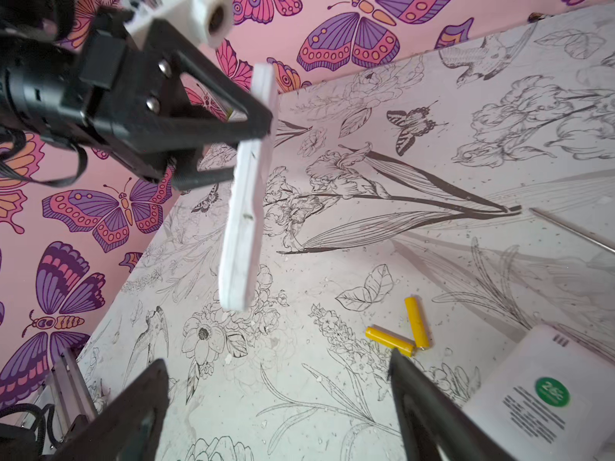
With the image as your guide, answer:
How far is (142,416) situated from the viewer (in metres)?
0.073

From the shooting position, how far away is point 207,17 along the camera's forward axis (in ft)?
0.583

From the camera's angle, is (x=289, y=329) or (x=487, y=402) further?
(x=289, y=329)

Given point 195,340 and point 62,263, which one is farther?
point 62,263

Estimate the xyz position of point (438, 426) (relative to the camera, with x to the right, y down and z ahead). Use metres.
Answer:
(0.033, 0.047, 0.073)

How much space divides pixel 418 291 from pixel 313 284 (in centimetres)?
11.7

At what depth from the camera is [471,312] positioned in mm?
245

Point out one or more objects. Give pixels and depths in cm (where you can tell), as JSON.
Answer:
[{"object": "green sticker", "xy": [550, 398], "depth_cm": 18.9}, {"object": "clear-handled screwdriver", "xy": [587, 239]}]

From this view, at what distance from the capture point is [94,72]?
118mm

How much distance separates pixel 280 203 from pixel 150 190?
426 millimetres

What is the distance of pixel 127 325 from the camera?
0.471m

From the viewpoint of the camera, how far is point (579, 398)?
0.184m

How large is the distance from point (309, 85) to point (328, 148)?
27.3cm

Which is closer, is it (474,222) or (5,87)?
(5,87)

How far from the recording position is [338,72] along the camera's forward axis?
0.571 m

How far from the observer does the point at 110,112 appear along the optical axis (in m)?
0.119

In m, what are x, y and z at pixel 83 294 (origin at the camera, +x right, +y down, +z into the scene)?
(-0.520, 0.140, 0.549)

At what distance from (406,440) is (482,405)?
15.2 cm
